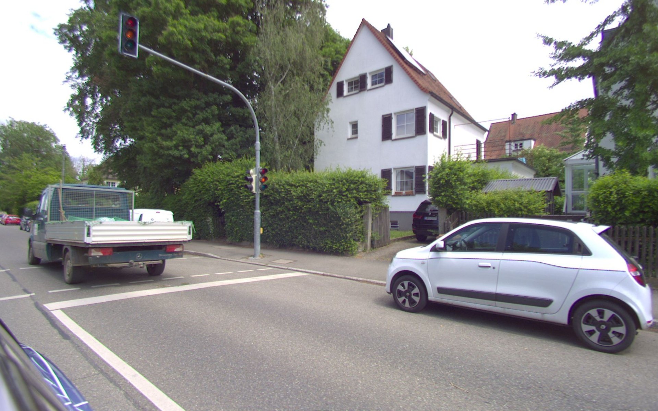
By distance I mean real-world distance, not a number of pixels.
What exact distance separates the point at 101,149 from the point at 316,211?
2202 cm

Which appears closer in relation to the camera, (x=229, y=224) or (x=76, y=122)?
(x=229, y=224)

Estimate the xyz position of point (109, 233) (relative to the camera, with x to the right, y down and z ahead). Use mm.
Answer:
(-3514, 457, 5592)

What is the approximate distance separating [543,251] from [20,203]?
294 feet

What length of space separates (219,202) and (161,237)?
11.4 meters

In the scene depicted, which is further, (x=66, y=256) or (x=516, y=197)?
(x=516, y=197)

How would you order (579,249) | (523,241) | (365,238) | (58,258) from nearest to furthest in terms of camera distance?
(579,249)
(523,241)
(58,258)
(365,238)

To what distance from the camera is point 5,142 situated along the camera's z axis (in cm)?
7640

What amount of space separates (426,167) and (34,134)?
94836 millimetres

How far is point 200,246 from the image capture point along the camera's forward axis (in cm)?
687

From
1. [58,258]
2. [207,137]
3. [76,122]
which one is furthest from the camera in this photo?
[76,122]

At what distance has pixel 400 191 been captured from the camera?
1779 centimetres

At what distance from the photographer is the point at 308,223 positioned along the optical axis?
12.6m

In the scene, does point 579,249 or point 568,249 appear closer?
point 568,249

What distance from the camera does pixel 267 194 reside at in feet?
45.8

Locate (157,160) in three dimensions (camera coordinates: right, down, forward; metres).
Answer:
(-9.47, -2.43, 19.46)

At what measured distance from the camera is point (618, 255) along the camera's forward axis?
4032 mm

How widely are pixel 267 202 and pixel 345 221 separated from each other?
13.4 ft

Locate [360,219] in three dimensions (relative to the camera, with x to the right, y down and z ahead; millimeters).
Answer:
(1296, 530, 12066)

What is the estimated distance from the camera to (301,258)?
11.7m

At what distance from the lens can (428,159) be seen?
1656 centimetres

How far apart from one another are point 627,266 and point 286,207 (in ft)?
34.8

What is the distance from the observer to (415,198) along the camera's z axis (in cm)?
1681
